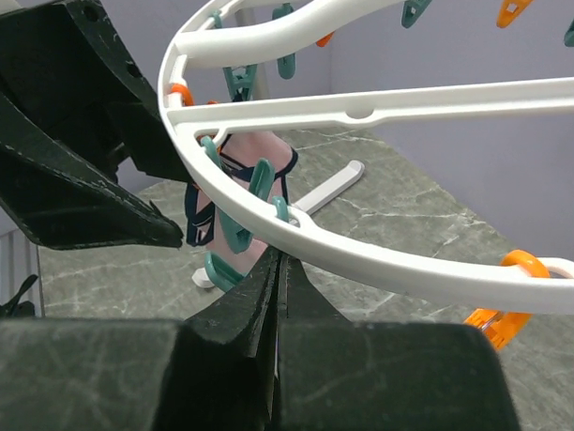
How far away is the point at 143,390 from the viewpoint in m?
0.031

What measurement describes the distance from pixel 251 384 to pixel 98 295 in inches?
25.42

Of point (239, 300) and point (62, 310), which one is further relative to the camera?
point (62, 310)

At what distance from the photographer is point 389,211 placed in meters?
0.654

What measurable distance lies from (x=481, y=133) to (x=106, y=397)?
635mm

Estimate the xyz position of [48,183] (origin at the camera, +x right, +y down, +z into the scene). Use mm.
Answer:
(-114, -15, 177)

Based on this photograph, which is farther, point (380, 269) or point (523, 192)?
point (523, 192)

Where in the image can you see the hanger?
(382, 107)

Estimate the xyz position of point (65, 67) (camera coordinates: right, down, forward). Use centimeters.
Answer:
(-11.5, -7.7, 19.1)

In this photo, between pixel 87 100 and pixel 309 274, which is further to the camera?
pixel 309 274

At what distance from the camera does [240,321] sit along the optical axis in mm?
76

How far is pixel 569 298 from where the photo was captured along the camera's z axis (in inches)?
4.04

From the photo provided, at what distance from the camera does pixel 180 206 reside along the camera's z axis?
73.0 centimetres

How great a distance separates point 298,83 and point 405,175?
33.2 cm

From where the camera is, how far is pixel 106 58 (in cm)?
19.0

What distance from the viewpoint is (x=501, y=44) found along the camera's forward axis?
0.481 m

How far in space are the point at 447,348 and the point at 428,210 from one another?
656 millimetres

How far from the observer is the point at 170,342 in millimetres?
34
